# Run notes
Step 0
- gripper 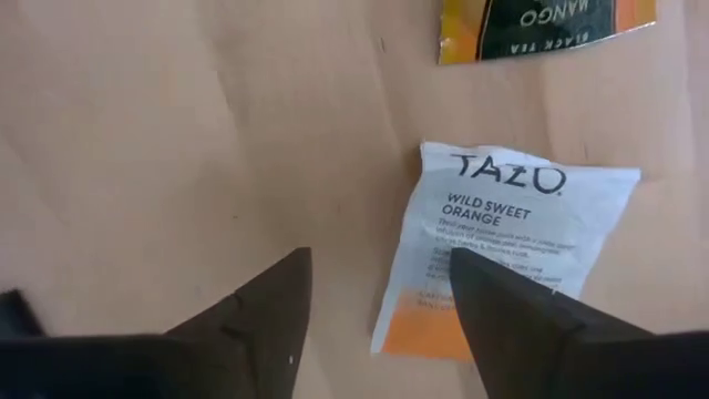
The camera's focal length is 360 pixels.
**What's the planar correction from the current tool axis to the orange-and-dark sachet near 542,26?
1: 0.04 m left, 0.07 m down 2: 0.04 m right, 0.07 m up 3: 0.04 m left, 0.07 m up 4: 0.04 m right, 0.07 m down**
2

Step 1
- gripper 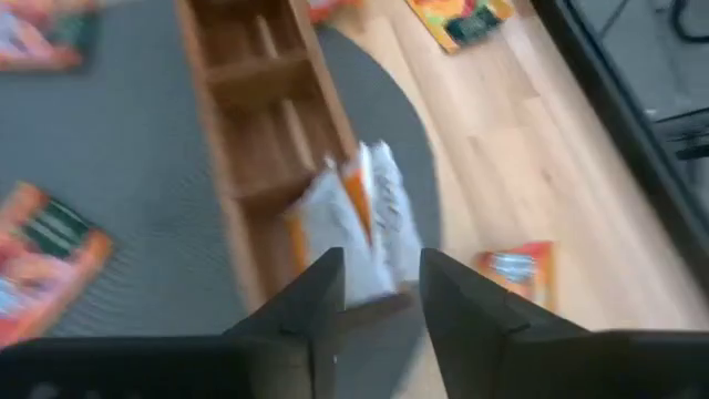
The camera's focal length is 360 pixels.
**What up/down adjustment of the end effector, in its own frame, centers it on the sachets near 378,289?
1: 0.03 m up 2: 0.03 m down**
2

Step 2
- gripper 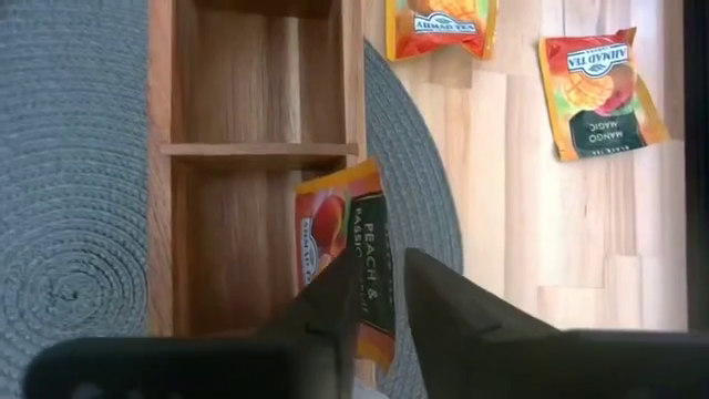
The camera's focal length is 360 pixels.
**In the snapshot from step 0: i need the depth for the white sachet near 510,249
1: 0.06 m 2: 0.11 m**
2

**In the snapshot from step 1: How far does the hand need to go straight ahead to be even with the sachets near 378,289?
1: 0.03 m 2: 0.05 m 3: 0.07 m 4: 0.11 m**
1

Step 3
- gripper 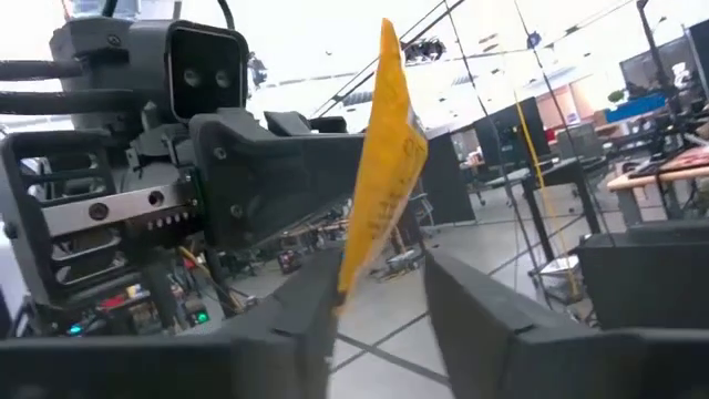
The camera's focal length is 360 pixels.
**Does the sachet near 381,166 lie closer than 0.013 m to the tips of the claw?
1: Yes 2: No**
2

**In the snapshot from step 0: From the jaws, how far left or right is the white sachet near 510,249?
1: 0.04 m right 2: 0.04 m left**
1

